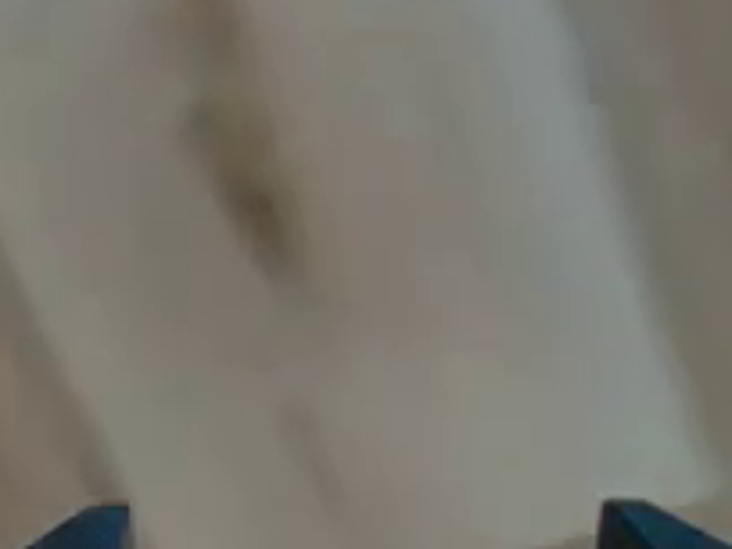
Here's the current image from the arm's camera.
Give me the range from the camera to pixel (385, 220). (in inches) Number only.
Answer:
6.9
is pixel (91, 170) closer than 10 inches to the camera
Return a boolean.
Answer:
true
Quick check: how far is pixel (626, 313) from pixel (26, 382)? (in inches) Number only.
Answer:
3.7
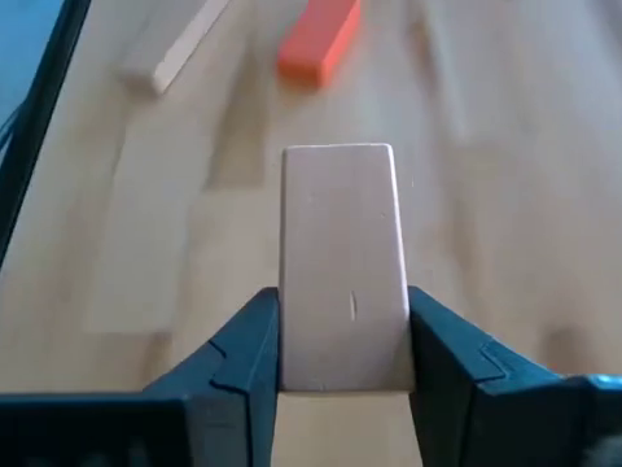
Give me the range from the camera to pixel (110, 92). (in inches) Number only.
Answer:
9.8
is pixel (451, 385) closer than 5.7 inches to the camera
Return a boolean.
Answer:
true
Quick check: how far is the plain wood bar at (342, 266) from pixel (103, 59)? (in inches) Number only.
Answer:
9.8
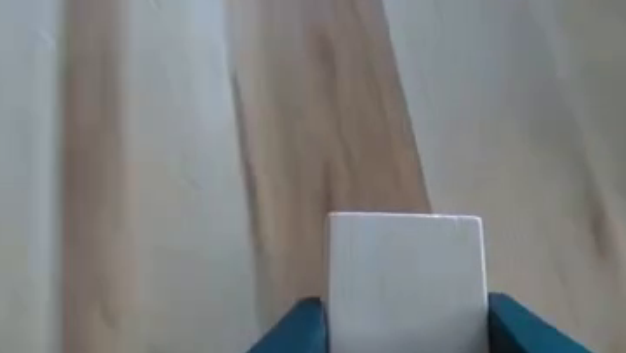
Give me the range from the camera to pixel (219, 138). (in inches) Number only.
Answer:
5.6
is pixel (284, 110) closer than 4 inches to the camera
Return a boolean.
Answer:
false
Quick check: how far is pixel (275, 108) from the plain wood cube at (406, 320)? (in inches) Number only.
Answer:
2.8
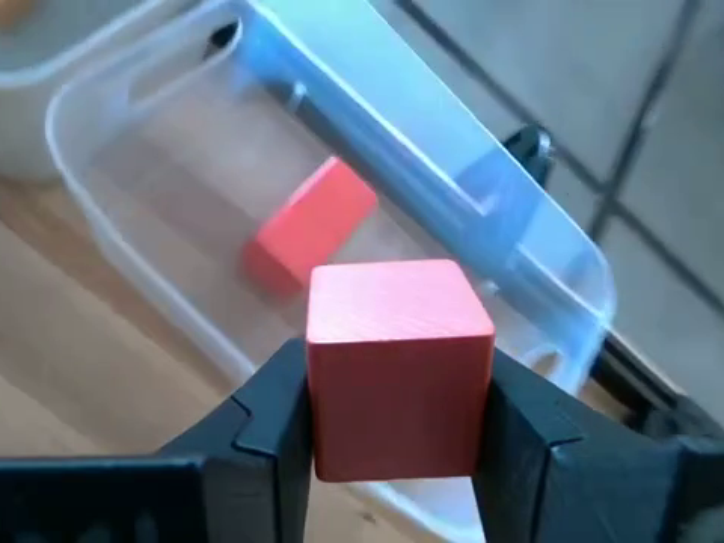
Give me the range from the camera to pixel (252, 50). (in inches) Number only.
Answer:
9.2
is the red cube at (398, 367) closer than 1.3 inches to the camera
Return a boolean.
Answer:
false
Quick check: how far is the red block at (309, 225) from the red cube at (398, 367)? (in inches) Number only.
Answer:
5.6
